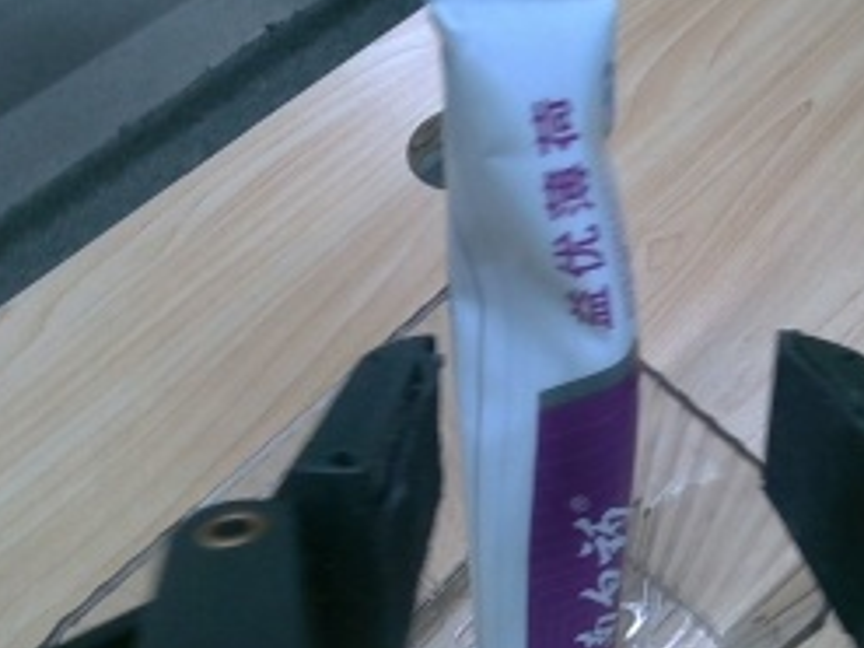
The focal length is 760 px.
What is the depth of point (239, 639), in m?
0.055
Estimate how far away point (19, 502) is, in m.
0.260
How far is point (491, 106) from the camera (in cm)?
11.2
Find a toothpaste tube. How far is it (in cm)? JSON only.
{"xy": [526, 15], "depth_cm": 11.3}
